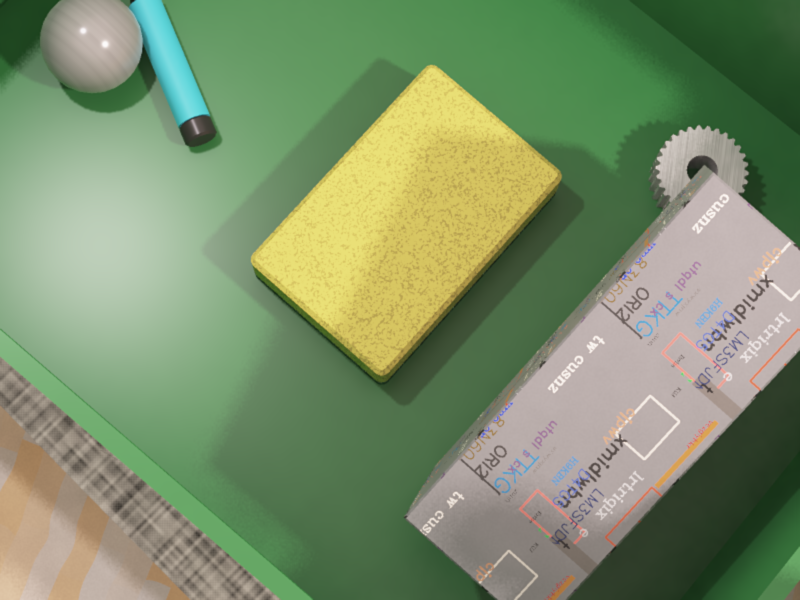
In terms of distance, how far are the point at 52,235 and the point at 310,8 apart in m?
0.150

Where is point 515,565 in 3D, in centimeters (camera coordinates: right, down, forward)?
(4.1, 9.5, 63.5)

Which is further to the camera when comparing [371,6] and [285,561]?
[371,6]

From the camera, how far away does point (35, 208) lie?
759mm

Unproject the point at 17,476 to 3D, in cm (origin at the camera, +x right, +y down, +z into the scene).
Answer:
(-16.0, 7.4, 74.0)

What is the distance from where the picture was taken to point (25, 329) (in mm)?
749

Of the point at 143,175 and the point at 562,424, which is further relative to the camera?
the point at 143,175

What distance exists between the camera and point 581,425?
62.7 cm

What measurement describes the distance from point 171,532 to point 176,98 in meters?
0.183

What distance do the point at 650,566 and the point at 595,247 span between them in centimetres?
13.7

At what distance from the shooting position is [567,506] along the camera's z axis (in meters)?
0.631

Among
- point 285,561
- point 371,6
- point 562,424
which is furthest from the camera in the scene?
point 371,6

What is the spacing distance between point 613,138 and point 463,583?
20.2cm

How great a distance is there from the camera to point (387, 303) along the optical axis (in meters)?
0.723

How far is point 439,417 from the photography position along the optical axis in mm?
744

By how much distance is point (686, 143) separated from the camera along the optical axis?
747 mm

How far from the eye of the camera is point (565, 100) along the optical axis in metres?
0.771
